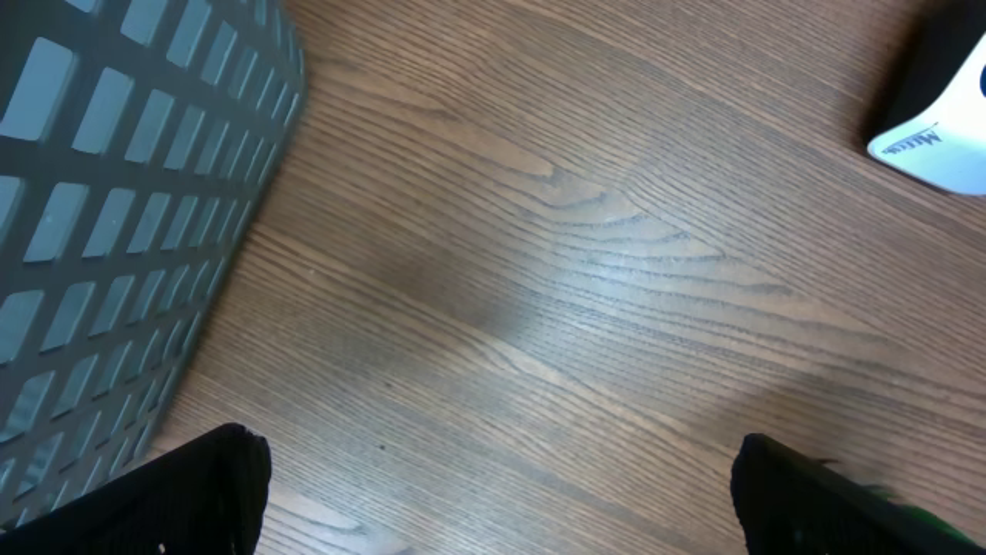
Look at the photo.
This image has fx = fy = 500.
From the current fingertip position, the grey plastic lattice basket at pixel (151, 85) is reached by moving 4.5 in left, 2.3 in up and 4.2 in forward.
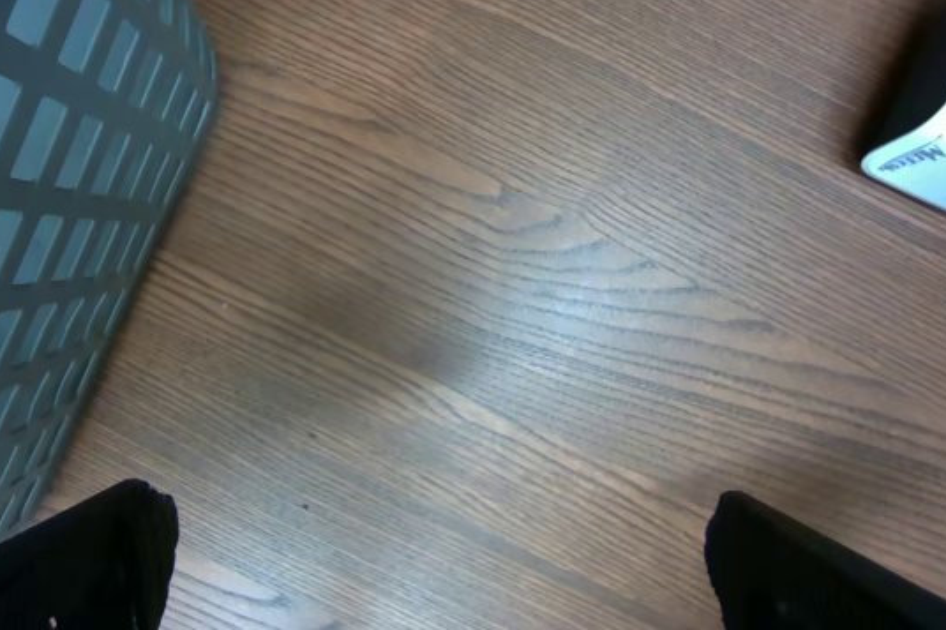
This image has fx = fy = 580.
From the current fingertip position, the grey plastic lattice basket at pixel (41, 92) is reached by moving 4.5 in left, 2.3 in up and 4.2 in forward.
